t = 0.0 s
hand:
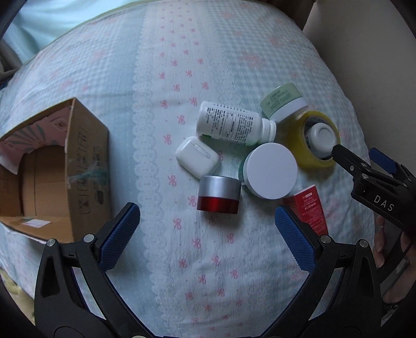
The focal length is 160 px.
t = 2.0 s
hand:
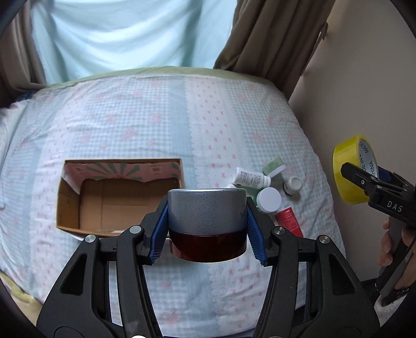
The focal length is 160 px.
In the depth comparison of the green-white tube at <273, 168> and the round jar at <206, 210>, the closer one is the round jar.
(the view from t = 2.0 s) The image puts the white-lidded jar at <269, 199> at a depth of 39.5 cm.
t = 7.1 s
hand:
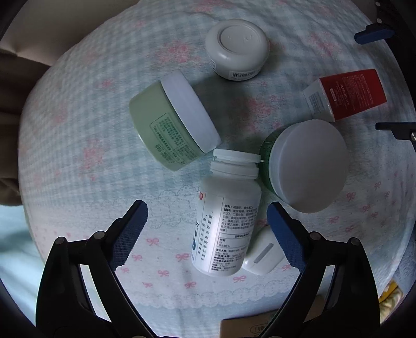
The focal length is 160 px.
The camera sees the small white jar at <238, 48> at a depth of 10.5 cm.
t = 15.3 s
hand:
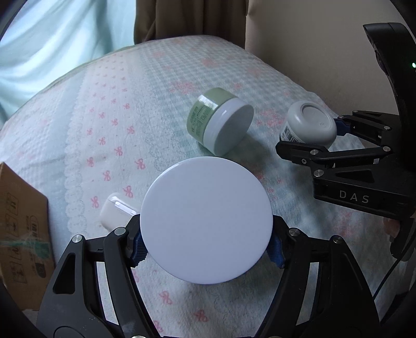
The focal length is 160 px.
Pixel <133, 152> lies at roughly 18.9 cm from the camera.
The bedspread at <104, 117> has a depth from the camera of 22.2 cm.
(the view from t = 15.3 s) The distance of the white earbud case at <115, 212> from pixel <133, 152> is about 8.3 cm.
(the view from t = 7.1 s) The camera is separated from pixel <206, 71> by 14.9 cm.
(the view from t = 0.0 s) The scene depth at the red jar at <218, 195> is 17.5 cm.
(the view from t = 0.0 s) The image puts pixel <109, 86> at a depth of 23.9 cm.
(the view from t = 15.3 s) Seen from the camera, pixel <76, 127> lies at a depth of 20.9 cm.
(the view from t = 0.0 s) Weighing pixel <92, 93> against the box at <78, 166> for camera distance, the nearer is the box at <78, 166>.
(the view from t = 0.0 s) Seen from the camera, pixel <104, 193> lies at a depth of 18.7 cm.
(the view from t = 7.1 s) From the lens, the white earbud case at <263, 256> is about 13.4 cm away.
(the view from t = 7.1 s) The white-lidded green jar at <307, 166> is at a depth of 9.2 cm.
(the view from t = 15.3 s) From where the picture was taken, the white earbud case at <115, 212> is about 13.2 cm away.
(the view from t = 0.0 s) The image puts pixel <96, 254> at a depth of 5.6 cm.
